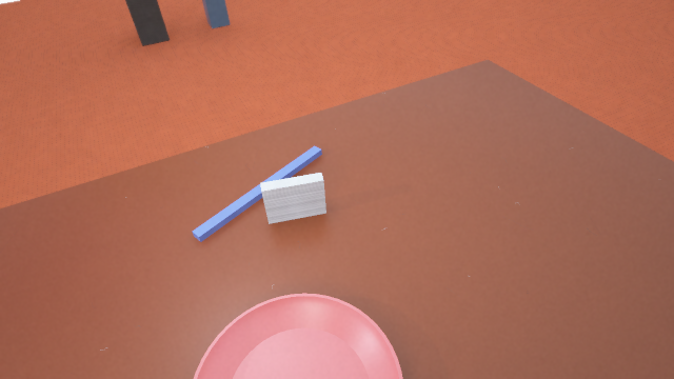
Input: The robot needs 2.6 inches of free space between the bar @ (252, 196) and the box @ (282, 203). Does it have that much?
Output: No.
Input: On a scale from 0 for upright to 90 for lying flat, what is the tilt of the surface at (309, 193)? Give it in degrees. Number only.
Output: 0
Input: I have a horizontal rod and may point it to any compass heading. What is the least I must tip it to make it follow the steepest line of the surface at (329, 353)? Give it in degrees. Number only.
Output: 0
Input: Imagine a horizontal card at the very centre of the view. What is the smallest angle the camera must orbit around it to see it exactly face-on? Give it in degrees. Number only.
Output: 47
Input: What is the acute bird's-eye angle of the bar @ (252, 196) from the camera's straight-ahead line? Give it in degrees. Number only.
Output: 43
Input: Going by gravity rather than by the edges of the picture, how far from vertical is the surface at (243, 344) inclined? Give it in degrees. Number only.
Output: 54
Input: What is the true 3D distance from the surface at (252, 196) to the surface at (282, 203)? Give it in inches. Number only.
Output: 2.5
